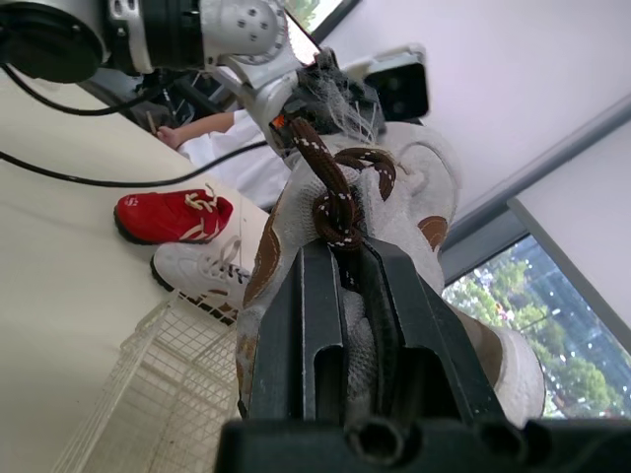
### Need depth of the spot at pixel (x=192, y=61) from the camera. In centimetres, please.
Approx. 28.7cm

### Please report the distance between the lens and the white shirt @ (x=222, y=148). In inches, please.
Approx. 41.8in

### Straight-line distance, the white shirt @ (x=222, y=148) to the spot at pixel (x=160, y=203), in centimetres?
Approx. 62.1cm

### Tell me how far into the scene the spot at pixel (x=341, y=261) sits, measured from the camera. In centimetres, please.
Approx. 9.1cm

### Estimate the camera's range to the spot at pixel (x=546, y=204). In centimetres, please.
Approx. 93.2cm

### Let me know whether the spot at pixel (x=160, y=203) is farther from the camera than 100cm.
No

